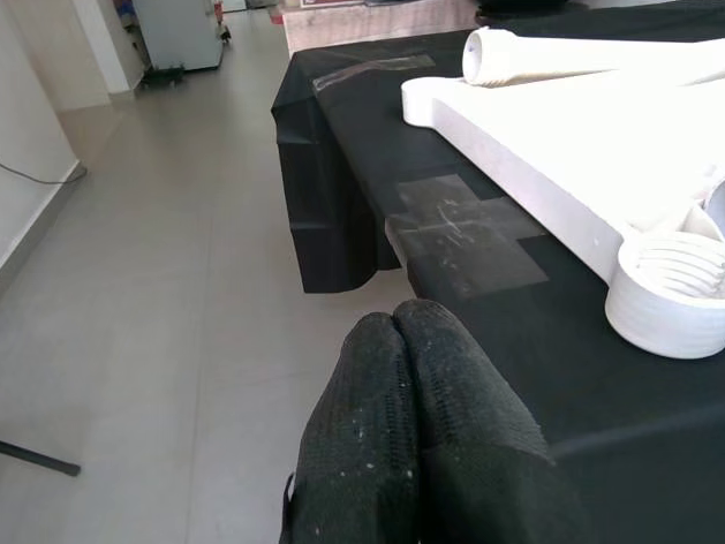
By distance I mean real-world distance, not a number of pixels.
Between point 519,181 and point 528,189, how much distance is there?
0.013 metres

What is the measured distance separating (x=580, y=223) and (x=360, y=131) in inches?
10.89

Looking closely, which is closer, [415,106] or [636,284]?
[636,284]

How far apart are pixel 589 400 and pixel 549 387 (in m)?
0.016

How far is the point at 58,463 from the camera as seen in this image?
0.933 metres

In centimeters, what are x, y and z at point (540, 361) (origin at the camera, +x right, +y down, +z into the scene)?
(8.2, 4.1, 21.6)

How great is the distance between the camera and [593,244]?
0.261m

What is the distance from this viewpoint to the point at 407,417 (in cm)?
6.6

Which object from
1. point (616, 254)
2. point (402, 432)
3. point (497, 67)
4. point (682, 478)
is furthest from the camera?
point (497, 67)

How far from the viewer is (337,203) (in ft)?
3.333

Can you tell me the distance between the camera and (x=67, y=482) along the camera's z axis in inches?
36.60

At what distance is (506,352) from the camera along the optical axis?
0.222 m

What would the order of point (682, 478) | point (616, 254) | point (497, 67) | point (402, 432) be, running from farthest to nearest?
1. point (497, 67)
2. point (616, 254)
3. point (682, 478)
4. point (402, 432)

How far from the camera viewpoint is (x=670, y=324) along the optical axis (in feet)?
0.641

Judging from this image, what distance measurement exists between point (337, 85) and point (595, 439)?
0.541 m

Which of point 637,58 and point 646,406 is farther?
point 637,58

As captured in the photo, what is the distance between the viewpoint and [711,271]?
19.6 cm

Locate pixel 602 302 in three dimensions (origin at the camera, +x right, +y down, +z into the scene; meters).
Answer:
(0.126, 0.016, 0.246)

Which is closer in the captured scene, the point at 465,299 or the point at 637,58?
the point at 465,299

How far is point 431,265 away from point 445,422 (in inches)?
8.87

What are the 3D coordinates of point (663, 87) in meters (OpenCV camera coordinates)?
(0.267, -0.164, 0.416)

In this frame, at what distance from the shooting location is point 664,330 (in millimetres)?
199

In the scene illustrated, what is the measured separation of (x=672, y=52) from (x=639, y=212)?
330 millimetres
